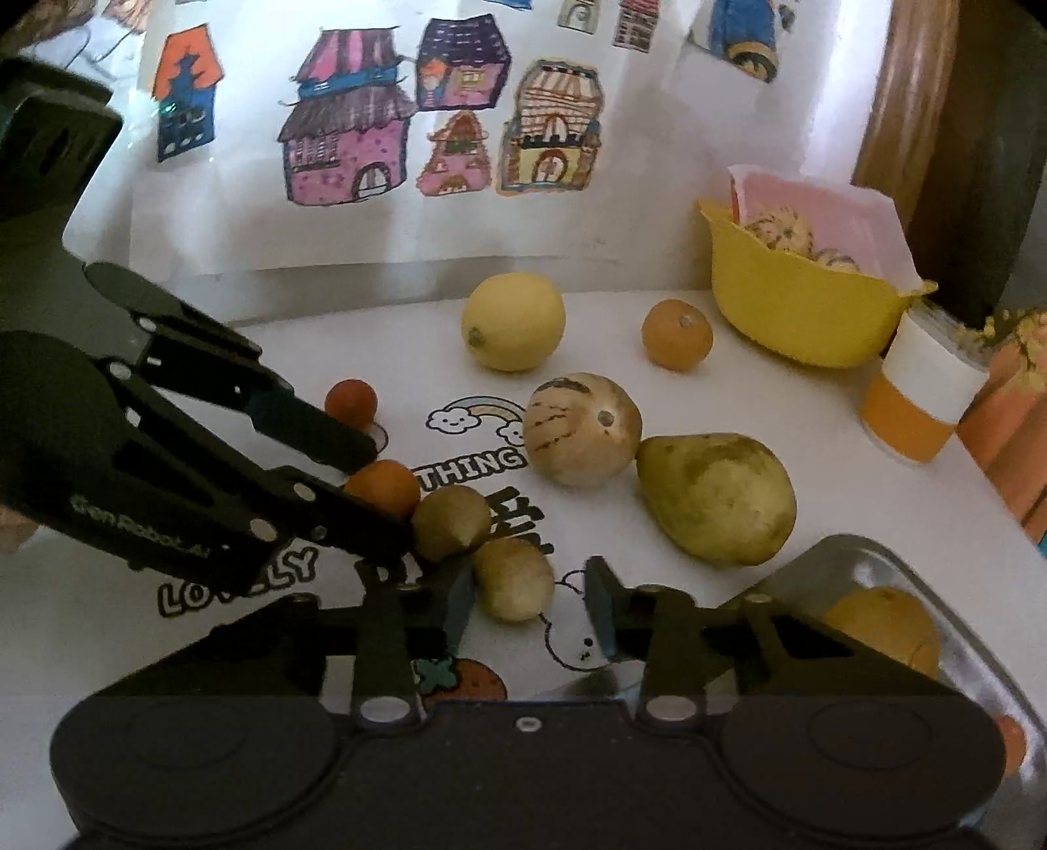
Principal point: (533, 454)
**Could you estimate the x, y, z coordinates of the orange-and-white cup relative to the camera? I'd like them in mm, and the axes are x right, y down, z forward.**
[269, -45, 249]

